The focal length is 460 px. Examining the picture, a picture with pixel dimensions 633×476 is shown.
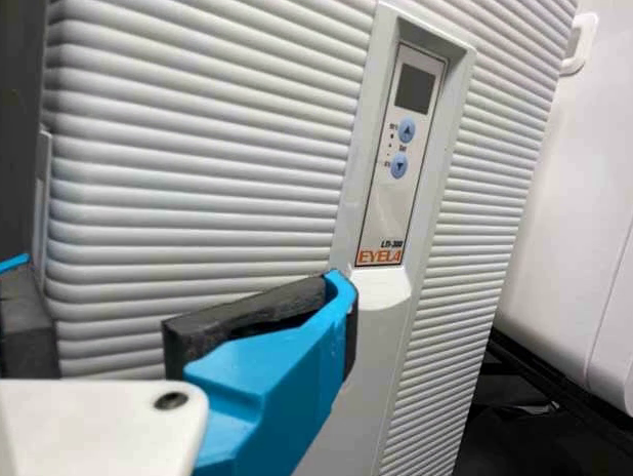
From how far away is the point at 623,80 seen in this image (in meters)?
0.327

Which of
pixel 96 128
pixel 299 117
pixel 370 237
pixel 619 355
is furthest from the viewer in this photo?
pixel 619 355

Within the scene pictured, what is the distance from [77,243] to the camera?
0.164m

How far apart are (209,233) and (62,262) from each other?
0.178 ft

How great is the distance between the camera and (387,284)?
10.56 inches

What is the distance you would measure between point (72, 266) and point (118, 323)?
0.029m

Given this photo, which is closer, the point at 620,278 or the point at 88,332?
the point at 88,332

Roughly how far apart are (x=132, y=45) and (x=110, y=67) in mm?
11

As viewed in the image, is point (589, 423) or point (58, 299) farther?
point (589, 423)

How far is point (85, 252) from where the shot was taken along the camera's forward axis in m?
0.166

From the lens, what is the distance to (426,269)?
11.22 inches

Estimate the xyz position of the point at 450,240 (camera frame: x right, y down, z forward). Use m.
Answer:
(0.085, 0.002, 0.294)

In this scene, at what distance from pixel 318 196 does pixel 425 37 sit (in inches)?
3.89

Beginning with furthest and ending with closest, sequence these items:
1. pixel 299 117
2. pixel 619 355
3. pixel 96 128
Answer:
1. pixel 619 355
2. pixel 299 117
3. pixel 96 128

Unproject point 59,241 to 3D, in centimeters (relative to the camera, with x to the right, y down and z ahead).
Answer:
(-9.1, 0.1, 16.4)

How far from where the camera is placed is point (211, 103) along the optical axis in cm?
17.7

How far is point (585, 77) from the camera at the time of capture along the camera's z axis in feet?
1.160

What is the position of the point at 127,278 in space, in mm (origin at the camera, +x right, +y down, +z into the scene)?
(-72, 15, 176)

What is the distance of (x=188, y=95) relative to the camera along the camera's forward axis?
0.561ft

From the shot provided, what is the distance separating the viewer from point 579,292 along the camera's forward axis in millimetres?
346

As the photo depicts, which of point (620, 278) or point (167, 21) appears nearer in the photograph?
point (167, 21)

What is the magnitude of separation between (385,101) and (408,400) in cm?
19.8

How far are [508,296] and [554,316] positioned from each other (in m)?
0.044
